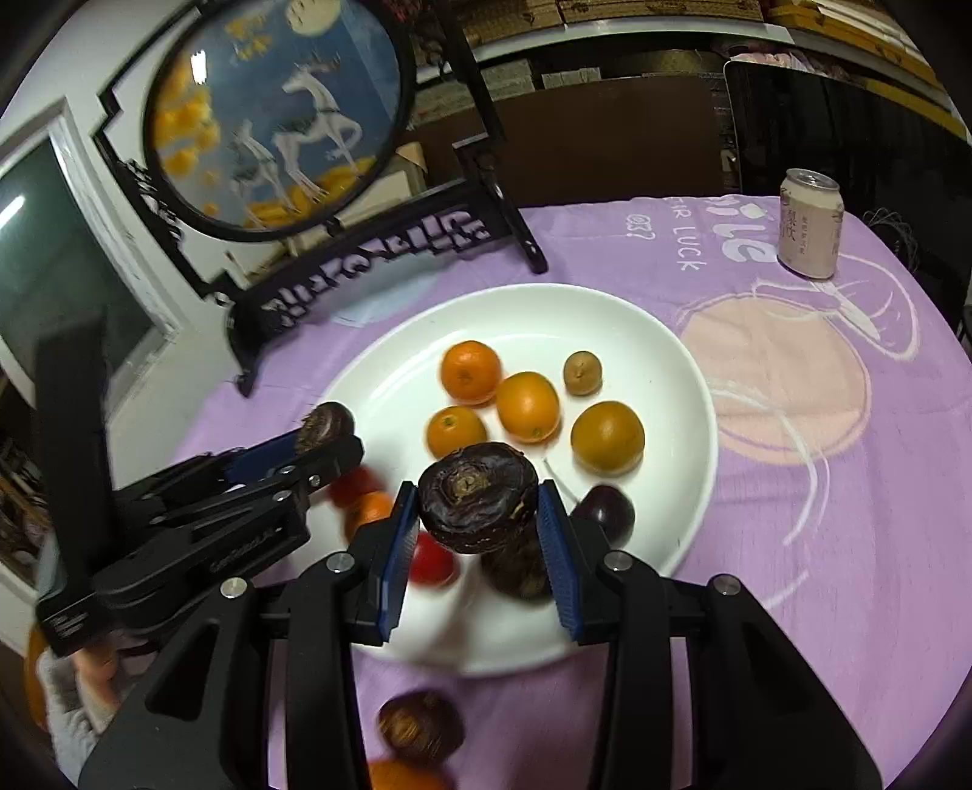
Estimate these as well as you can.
Question: What depth would a depth sensor at the camera report for the orange seen at (528, 404), in cm? Reply in plain English.
Answer: It's roughly 19.7 cm from the lens.

Question: Judging by the image, how wide do you think the orange seen at (528, 404) is, in cm? Reply in plain English.
Answer: My estimate is 3.4 cm.

Question: What's the dark brown fruit seen at (477, 498)'s width, in cm? Reply in plain English.
Answer: Around 3.9 cm, I'd say.

